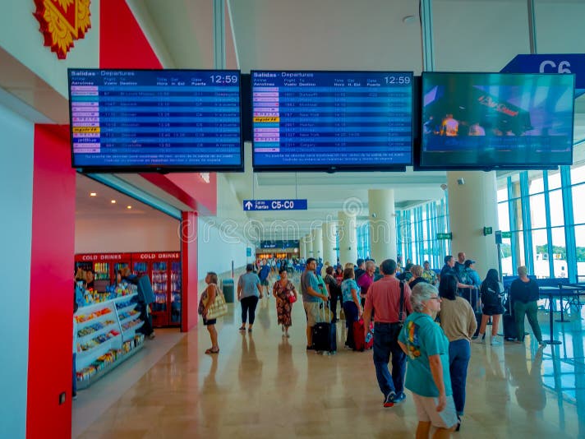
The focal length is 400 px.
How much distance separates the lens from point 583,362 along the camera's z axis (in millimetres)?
6398

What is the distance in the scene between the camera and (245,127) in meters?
3.04

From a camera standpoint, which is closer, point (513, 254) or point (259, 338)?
point (259, 338)

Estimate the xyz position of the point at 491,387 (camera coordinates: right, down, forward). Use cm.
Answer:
(274, 231, 537)

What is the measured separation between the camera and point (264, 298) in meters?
19.1

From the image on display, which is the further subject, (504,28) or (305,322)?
(305,322)

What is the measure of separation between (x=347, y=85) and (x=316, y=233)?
4433cm

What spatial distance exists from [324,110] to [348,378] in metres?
4.42

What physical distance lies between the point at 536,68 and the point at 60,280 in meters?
4.87

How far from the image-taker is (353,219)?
88.5ft

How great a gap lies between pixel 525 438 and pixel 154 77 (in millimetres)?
4745

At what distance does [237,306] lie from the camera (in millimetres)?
16088

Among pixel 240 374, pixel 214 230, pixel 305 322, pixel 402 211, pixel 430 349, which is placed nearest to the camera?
pixel 430 349

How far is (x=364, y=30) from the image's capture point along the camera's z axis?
5494mm

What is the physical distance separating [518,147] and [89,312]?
22.5ft

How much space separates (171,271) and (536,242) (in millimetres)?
16460

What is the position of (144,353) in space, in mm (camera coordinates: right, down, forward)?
(-3090, 2786, 8317)

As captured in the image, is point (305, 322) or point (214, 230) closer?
point (305, 322)

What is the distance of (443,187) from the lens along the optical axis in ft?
46.5

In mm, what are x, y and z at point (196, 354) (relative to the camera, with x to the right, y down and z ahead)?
(-1891, 2676, 7867)

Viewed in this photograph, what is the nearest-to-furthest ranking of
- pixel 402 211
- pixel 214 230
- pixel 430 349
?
pixel 430 349 → pixel 214 230 → pixel 402 211

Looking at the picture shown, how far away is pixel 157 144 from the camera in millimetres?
2944

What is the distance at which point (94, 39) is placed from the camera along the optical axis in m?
3.54
